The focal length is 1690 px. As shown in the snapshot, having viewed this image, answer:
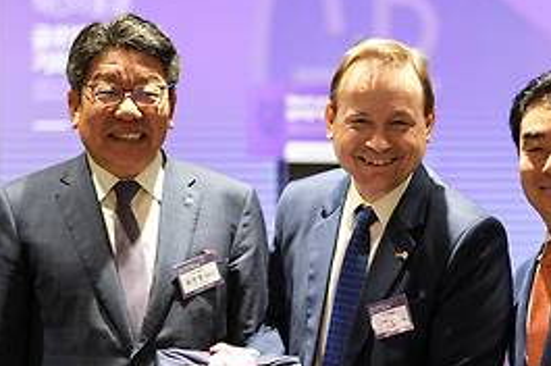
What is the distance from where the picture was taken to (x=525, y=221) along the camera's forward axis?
937 centimetres

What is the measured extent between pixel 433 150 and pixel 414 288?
6913 mm

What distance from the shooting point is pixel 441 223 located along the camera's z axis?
2444 millimetres

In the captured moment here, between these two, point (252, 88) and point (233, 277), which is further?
point (252, 88)

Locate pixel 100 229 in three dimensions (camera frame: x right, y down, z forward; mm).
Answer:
(-265, 72, 2597)

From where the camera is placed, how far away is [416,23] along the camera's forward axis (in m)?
9.28

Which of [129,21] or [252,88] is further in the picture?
[252,88]

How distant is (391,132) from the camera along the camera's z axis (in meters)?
2.39

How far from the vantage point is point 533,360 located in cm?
238

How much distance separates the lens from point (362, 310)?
95.4 inches

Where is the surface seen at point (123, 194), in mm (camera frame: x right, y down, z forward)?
(-234, 18, 2643)

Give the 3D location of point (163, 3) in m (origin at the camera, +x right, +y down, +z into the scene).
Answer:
(-0.61, -0.97, 9.30)

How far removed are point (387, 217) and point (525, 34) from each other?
695 centimetres

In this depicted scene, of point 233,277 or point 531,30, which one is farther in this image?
point 531,30

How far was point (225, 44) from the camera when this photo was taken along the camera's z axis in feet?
30.7

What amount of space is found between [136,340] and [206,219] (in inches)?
8.6

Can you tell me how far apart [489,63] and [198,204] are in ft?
22.3

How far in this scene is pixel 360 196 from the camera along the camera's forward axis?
8.24ft

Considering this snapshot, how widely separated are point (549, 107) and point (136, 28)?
2.09 ft

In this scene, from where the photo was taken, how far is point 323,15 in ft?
30.5

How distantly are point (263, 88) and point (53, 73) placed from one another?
3.83ft
